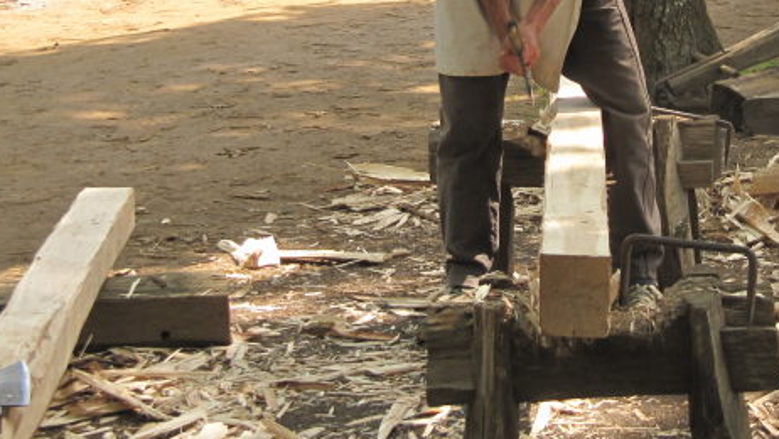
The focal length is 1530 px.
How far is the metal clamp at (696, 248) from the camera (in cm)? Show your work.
Edge pixels: (619, 264), (757, 285)
Physical size ≈ 31.1 cm
Apparent size = √((757 − 619)² + (285 − 264)²) = 140 px
Depth = focal length × physical size ÷ apparent size = 1530 × 31.1 ÷ 140 = 339.9 cm
